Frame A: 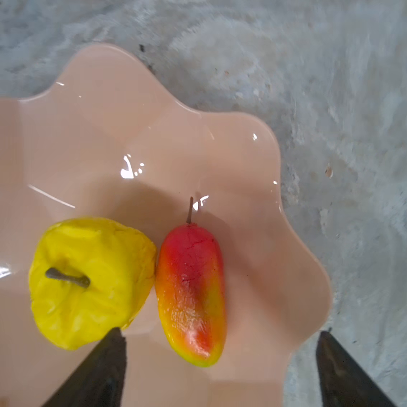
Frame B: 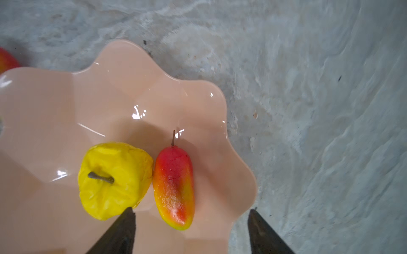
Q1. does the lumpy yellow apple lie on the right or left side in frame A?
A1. left

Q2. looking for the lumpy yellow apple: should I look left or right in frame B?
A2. left

